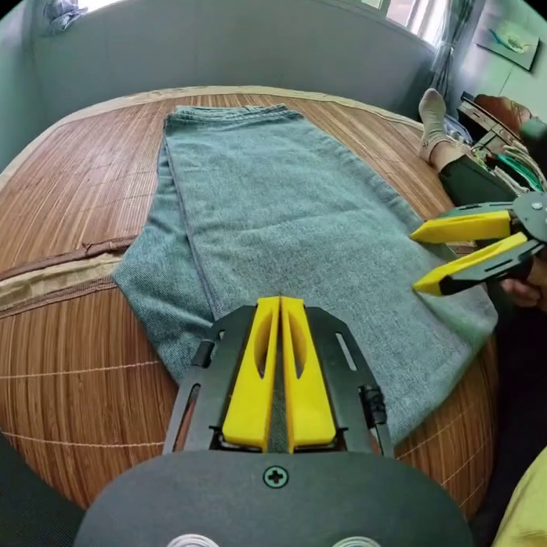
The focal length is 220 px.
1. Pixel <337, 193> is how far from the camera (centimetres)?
27.3 cm.
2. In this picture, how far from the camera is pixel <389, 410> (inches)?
5.2 in.
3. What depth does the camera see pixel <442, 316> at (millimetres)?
192 mm.
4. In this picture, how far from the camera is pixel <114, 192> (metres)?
0.259 m.
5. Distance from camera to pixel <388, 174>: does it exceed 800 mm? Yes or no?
No.
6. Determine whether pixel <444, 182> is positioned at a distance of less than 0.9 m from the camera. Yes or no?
Yes.
